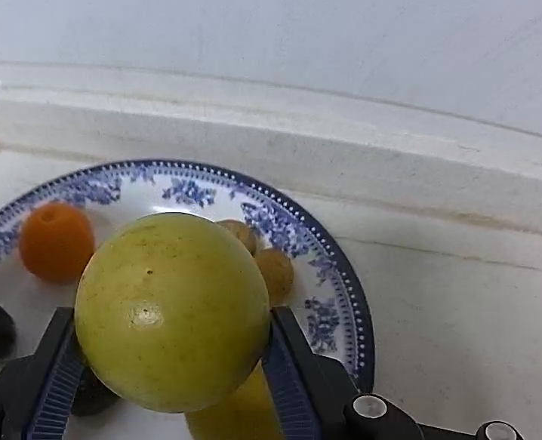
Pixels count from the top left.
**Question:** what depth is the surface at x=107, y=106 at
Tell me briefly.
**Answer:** It's roughly 0.254 m from the lens.

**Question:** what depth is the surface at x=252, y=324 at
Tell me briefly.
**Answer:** It's roughly 0.104 m from the lens.

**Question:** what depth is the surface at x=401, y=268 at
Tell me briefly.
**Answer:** It's roughly 0.251 m from the lens.

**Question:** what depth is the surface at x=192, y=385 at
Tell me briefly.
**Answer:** It's roughly 0.098 m from the lens.

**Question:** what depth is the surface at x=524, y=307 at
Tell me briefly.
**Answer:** It's roughly 0.240 m from the lens.

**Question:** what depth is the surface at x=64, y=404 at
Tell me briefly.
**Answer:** It's roughly 0.091 m from the lens.

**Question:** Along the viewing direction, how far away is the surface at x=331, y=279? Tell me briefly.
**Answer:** Depth: 0.227 m.

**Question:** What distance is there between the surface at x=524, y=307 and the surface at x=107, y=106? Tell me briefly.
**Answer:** About 0.272 m apart.

